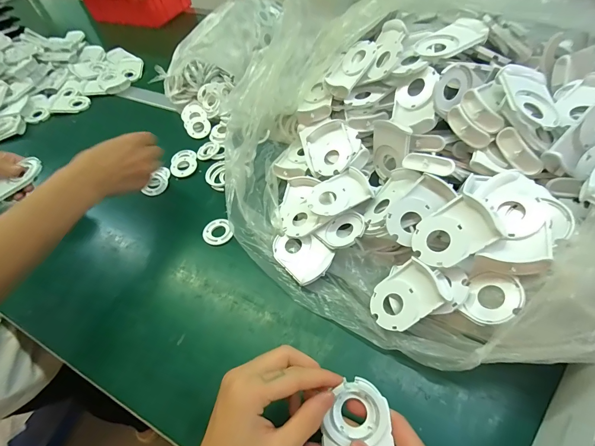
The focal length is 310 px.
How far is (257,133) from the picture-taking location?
508 mm

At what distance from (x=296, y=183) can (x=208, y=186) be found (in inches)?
6.17

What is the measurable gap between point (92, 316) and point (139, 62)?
2.230ft

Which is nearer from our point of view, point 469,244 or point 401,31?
point 469,244

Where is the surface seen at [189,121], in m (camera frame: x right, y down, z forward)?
(-0.211, -0.200, 0.609)

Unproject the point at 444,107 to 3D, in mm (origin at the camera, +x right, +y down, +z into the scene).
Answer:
(172, -135, 364)

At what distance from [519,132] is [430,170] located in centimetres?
9.5

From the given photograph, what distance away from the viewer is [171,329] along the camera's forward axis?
0.37 m

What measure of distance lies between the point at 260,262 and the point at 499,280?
0.27 meters

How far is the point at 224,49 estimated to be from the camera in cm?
60.4

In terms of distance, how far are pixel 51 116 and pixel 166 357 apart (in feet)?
2.14

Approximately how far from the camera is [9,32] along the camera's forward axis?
87.7 centimetres

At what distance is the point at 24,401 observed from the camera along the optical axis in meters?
0.45

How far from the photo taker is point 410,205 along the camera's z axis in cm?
34.5

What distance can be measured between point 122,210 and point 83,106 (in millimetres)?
389

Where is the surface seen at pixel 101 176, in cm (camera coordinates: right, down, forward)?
(-23.0, -5.4, 36.6)

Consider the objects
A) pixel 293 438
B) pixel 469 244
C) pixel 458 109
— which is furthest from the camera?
pixel 458 109

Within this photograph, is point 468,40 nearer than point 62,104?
Yes

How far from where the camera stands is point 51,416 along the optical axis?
2.993ft

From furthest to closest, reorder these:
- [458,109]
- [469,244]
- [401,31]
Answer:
1. [401,31]
2. [458,109]
3. [469,244]

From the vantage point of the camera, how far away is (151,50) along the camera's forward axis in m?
1.07

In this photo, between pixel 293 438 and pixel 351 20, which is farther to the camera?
pixel 351 20

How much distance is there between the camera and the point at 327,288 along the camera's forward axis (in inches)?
15.22
